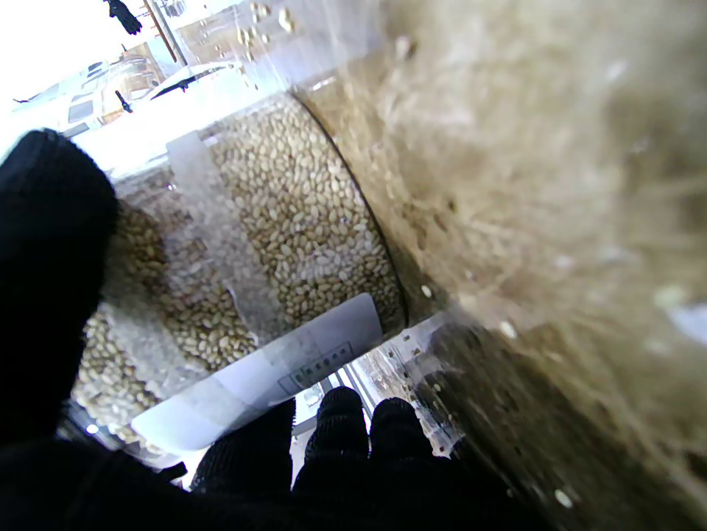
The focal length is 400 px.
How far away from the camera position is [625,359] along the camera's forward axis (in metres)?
0.041

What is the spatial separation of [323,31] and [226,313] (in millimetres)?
53

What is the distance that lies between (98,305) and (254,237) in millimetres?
31

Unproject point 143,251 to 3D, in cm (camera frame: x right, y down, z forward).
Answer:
(-4.1, -0.3, 7.5)

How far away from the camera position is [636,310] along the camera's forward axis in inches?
1.47

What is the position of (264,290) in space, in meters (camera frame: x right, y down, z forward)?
(-0.018, 0.005, 0.081)

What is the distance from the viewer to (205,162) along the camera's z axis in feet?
0.274

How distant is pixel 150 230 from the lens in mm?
77

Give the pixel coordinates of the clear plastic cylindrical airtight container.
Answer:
(276, 243)

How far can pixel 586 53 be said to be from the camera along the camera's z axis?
0.099ft

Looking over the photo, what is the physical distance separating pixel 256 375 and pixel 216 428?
17 mm

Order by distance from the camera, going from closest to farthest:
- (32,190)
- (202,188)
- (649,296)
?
1. (649,296)
2. (32,190)
3. (202,188)

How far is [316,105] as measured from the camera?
0.085 metres

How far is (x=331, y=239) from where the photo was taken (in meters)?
0.083

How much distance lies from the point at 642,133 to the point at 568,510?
0.230ft

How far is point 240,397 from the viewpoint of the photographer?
8.6 cm

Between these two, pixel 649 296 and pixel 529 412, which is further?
pixel 529 412

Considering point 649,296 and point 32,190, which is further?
point 32,190
